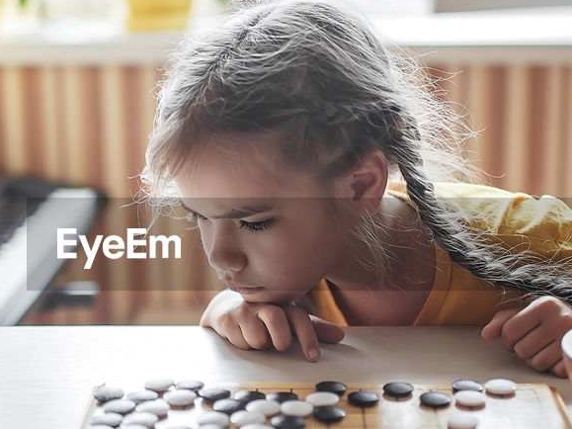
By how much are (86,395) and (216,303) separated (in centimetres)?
26

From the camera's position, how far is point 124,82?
2456 mm

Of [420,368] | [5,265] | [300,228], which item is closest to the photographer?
[420,368]

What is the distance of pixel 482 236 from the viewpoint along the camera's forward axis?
1.32m

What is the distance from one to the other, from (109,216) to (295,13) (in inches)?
53.4

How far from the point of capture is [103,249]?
2561 mm

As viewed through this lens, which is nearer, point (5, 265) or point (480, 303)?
point (480, 303)

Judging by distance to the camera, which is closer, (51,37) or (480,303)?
(480,303)

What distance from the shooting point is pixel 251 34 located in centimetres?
126

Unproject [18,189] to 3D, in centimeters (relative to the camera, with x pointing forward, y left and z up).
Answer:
(244, 59, 6)

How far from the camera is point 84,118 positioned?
2493 mm

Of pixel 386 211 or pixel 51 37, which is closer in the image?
pixel 386 211

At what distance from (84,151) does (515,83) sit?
953 mm

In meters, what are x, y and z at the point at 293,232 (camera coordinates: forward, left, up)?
(1.19, -0.01, -0.02)

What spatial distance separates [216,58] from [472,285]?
0.39 metres

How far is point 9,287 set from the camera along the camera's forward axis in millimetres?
1826

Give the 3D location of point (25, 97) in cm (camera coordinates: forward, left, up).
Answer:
(249, 59, 26)

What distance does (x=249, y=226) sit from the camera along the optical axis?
1.16m

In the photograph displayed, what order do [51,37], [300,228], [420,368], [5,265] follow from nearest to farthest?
[420,368], [300,228], [5,265], [51,37]

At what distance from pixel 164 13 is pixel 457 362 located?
168cm

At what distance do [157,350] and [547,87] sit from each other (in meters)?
1.57

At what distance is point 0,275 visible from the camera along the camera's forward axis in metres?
1.89

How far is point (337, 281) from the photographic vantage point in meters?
1.36
